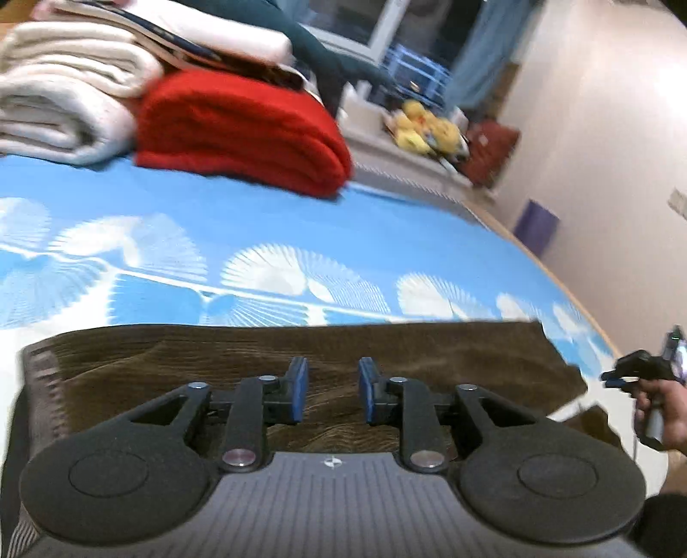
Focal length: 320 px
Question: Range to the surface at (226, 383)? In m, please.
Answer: Close to 0.301 m.

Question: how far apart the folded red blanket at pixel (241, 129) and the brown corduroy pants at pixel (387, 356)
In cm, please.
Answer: About 59.7 cm, straight-line.

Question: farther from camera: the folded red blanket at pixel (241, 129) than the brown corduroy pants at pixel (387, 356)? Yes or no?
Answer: Yes

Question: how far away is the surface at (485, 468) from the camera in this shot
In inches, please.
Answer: The surface at (485, 468) sits about 2.1 in away.

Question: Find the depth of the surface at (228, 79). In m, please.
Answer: 0.628 m.

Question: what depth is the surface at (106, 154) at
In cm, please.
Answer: Roughly 58.4 cm.

